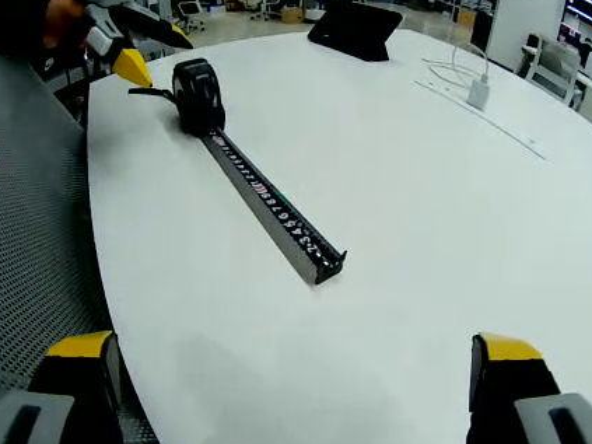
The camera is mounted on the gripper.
What's the z-distance of the case near (198, 84) from the camera? Give it in mm.
Approximately 299 millimetres.
Work out how far the blade near (263, 193) is from the case near (198, 84). Give it in mm.
Around 161 millimetres, point to point.
Which of the two, point (406, 62) or the blade near (263, 193), is further from the camera?
Point (406, 62) is farther.
